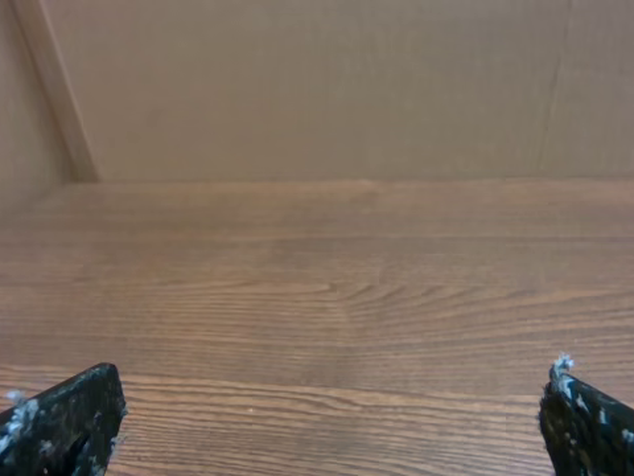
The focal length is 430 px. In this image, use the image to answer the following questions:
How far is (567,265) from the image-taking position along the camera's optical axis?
39.9 cm

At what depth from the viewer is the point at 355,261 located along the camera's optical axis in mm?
443

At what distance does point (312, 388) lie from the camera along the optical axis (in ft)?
1.01

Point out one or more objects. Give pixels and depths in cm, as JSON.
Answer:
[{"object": "brown cardboard wall", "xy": [363, 79], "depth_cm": 56.1}]

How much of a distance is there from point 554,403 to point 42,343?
41.6 cm

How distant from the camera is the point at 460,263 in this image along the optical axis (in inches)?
16.51

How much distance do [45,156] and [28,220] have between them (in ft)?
0.43

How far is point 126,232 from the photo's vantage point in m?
0.55

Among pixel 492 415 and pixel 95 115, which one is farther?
pixel 95 115

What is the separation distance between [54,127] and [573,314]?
75.1cm

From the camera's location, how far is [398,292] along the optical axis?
1.280ft

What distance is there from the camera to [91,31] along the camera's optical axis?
600 mm

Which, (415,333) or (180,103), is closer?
(415,333)

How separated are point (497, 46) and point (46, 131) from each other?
26.55 inches

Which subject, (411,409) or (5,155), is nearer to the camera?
(411,409)

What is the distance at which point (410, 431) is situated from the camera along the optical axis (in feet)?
0.88

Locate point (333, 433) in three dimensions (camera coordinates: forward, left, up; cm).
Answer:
(27.4, -1.1, -12.5)

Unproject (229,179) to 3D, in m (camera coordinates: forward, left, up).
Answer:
(0.670, 0.134, 0.091)
